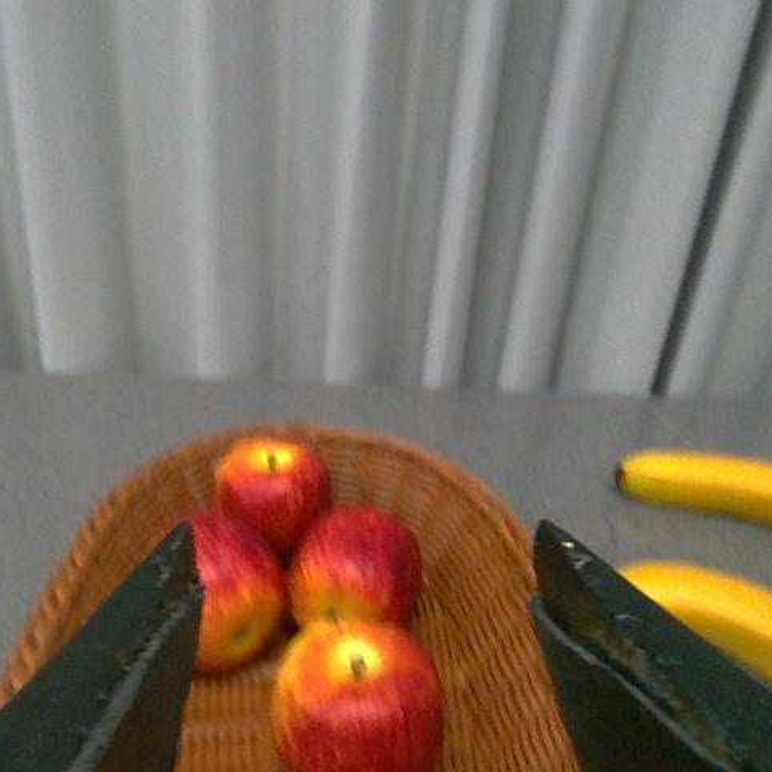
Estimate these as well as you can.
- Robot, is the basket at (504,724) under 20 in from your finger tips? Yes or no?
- Yes.
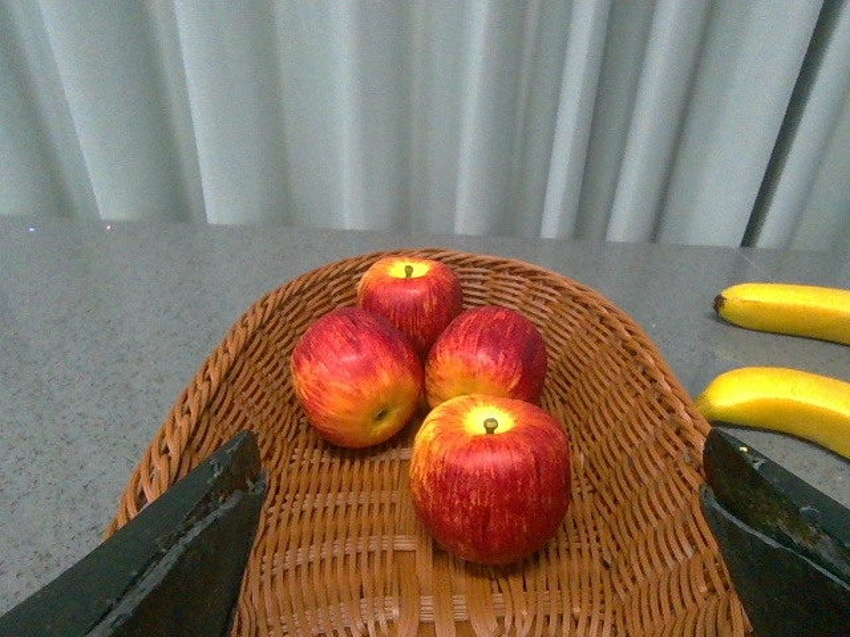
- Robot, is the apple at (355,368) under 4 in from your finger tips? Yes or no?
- No.
